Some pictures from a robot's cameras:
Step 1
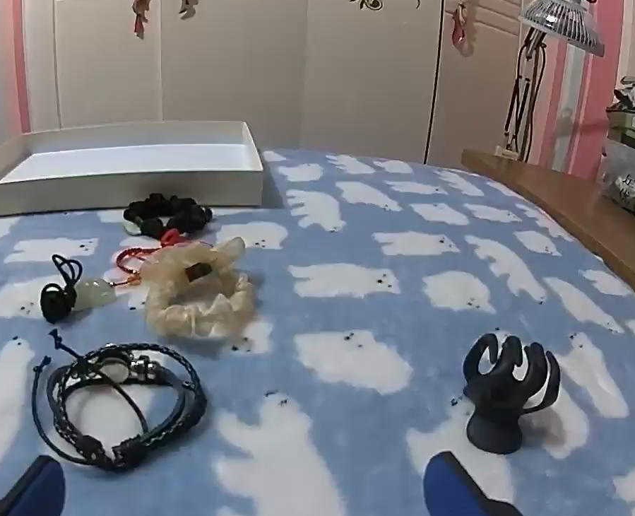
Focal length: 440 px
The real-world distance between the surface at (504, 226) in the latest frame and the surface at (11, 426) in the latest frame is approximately 463 millimetres.
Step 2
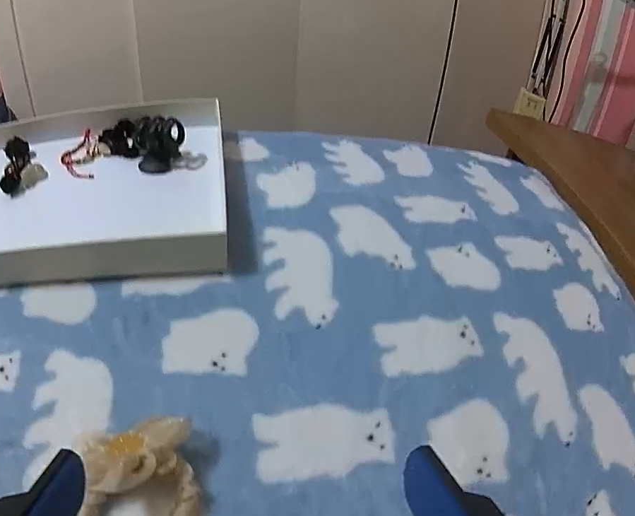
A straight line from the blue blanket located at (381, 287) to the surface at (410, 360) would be 60 millimetres long.
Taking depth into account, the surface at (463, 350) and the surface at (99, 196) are 315 millimetres apart.
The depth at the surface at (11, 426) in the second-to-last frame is 147 millimetres.
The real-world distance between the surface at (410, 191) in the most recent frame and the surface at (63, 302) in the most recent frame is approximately 306 millimetres.
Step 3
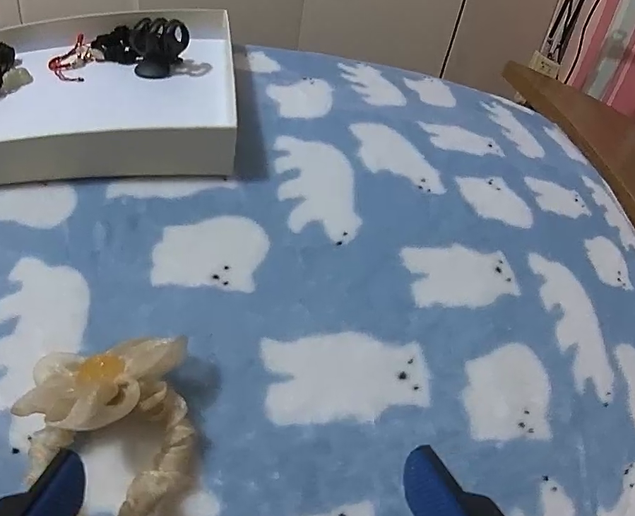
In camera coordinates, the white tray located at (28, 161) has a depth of 205 millimetres.
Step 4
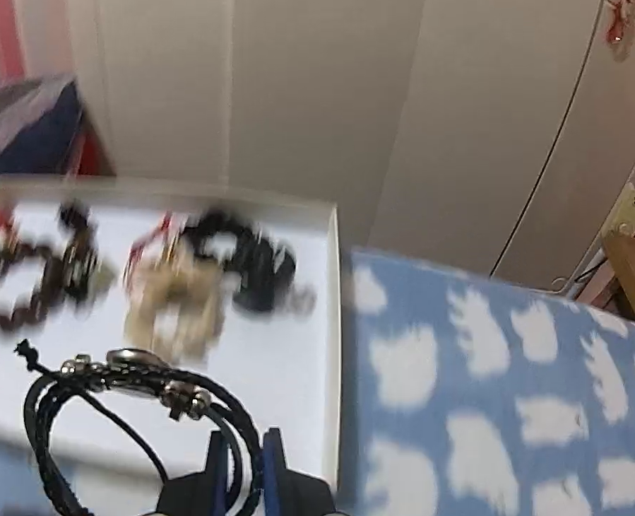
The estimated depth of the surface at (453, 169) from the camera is 1062 millimetres.
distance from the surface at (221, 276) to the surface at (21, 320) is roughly 156 millimetres
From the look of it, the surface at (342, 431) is 261 millimetres from the camera.
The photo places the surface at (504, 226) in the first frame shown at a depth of 442 millimetres.
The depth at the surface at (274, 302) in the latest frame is 325 millimetres.
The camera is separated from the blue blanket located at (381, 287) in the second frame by 301 millimetres.
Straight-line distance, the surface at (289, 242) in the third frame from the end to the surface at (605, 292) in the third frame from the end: 295 millimetres.
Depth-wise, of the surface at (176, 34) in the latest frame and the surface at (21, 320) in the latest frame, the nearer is the surface at (21, 320) in the latest frame.
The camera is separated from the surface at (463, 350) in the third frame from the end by 269 millimetres.
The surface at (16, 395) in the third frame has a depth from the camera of 139 millimetres.
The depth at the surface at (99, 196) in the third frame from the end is 343 millimetres.
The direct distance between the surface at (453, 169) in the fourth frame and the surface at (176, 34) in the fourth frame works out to 731 millimetres.
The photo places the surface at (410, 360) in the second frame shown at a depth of 259 millimetres.
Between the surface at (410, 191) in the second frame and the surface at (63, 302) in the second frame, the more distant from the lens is the surface at (410, 191) in the second frame.
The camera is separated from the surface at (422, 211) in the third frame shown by 264 millimetres.
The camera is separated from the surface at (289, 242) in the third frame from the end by 325 millimetres.
